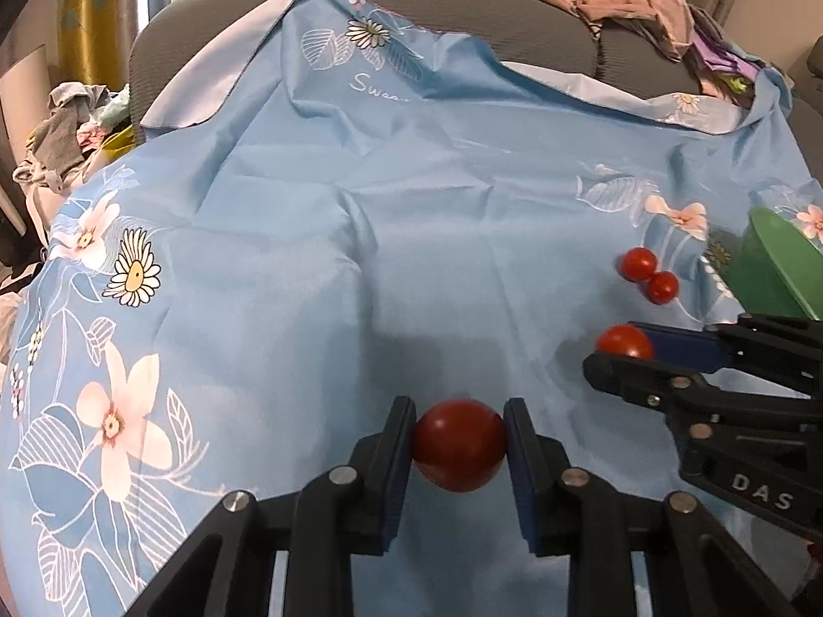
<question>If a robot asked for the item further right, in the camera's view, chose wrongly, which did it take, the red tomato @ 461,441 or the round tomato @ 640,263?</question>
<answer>the red tomato</answer>
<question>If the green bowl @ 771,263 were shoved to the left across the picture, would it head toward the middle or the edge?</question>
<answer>the middle</answer>
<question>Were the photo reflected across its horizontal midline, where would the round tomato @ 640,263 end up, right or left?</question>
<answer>right</answer>
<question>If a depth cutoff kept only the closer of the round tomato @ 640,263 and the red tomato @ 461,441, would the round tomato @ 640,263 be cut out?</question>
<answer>yes</answer>
